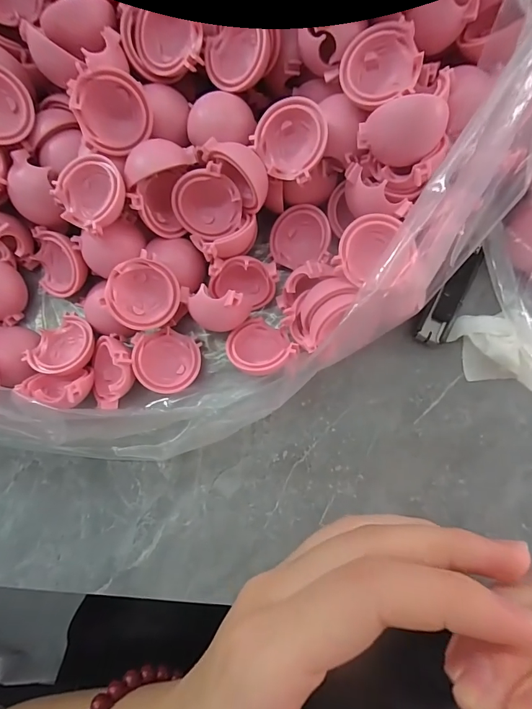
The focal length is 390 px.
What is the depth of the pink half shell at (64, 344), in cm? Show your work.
Endpoints: (32, 369), (92, 329)
Physical span: about 3.3 cm
Apparent span = sqrt((92 - 32)^2 + (369 - 329)^2) = 72 px
Distance from the camera = focal length * physical span / apparent span = 390 * 3.3 / 72 = 17.9 cm
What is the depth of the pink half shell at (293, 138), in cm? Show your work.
Endpoints: (289, 97), (289, 181)
Physical span: about 3.4 cm
Apparent span = 181 - 97 = 84 px
Distance from the camera = focal length * physical span / apparent span = 390 * 3.4 / 84 = 15.8 cm
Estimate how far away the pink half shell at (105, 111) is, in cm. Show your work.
Endpoints: (109, 66), (109, 155)
Physical span: about 3.6 cm
Apparent span = 155 - 66 = 89 px
Distance from the camera = focal length * physical span / apparent span = 390 * 3.6 / 89 = 15.8 cm
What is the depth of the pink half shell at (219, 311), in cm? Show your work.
Endpoints: (187, 307), (251, 307)
Physical span: about 2.8 cm
Apparent span = 251 - 187 = 64 px
Distance from the camera = focal length * physical span / apparent span = 390 * 2.8 / 64 = 17.1 cm
